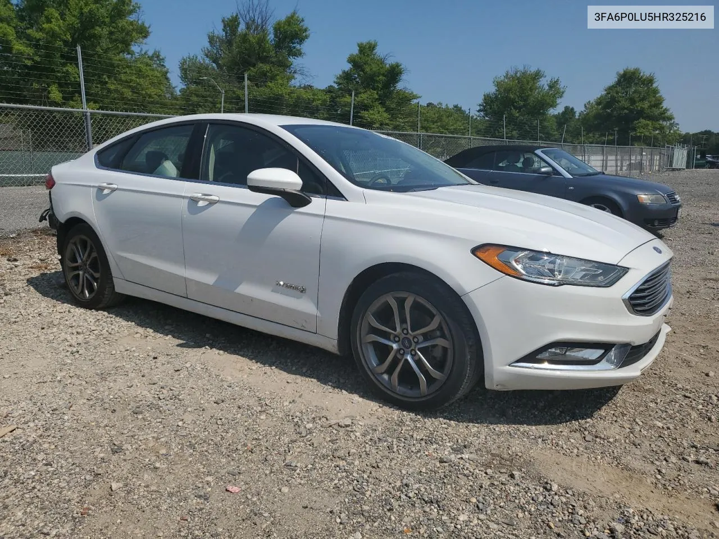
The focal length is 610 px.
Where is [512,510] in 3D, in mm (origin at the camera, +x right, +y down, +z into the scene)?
(594, 938, 2379)

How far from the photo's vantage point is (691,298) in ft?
18.1

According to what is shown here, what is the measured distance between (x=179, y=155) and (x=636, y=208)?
23.8 ft

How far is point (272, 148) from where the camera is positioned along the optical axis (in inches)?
151

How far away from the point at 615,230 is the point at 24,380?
347 cm

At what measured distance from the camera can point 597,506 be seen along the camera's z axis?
240 centimetres

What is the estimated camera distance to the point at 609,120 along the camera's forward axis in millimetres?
63375

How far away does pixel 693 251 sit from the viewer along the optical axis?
816cm

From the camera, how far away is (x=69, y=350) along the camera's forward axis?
4066mm

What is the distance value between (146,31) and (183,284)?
3704cm

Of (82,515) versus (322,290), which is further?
(322,290)

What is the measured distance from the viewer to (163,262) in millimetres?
4207

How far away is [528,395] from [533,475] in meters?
0.84

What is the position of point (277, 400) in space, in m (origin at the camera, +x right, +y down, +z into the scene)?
(-0.45, 0.71, 3.34)

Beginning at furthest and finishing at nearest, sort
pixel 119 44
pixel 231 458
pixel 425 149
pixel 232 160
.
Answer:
pixel 119 44
pixel 425 149
pixel 232 160
pixel 231 458

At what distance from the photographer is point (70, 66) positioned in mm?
18125

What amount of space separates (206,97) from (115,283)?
20.9m

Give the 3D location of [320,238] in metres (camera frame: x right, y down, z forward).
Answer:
(-0.22, -0.17, 3.40)

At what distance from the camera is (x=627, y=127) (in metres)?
62.3

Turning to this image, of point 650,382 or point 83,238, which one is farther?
point 83,238

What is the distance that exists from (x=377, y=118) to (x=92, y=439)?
2359cm

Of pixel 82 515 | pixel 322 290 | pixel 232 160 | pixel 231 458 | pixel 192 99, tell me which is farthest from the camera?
pixel 192 99

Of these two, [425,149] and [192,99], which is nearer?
[425,149]
